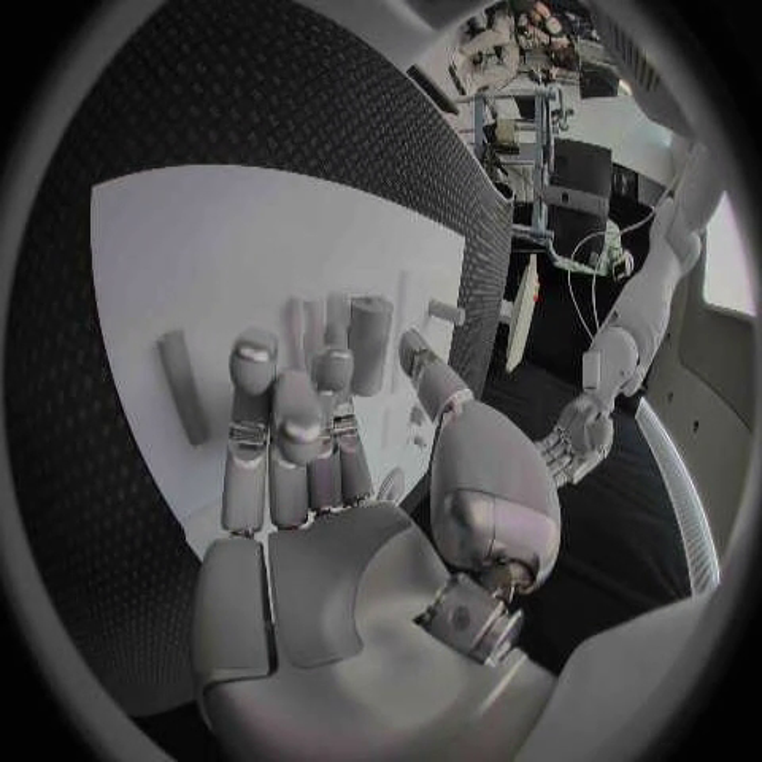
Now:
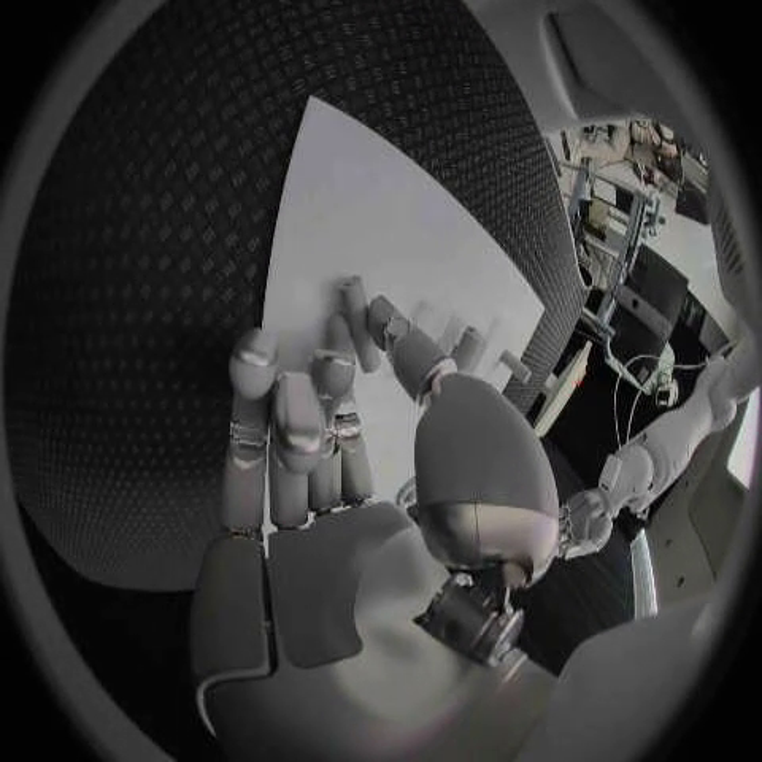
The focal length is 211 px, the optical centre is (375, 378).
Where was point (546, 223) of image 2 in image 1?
[441, 157]
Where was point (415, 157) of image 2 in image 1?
[246, 162]
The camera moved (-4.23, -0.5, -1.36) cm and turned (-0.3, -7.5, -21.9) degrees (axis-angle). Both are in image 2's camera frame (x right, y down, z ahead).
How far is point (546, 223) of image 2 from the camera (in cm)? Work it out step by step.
Match in image 1: (441, 157)
Lens distortion: too large to triangulate
Estimated depth ≈ 18.9 cm
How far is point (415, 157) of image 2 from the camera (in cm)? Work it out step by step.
Match in image 1: (246, 162)
Lens distortion: too large to triangulate
Estimated depth ≈ 10.1 cm
